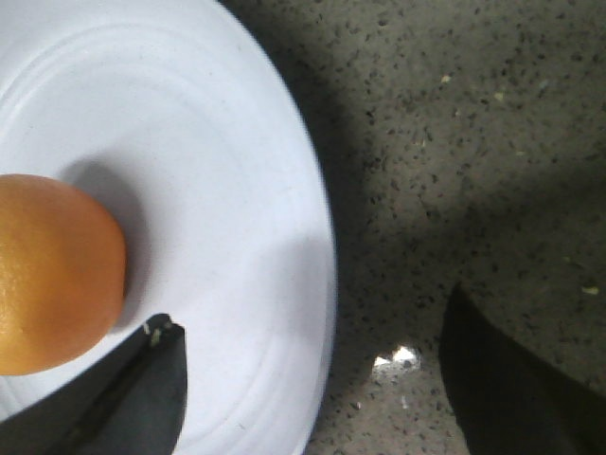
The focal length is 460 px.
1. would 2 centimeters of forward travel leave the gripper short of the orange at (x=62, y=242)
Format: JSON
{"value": true}
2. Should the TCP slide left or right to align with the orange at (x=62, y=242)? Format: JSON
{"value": "left"}
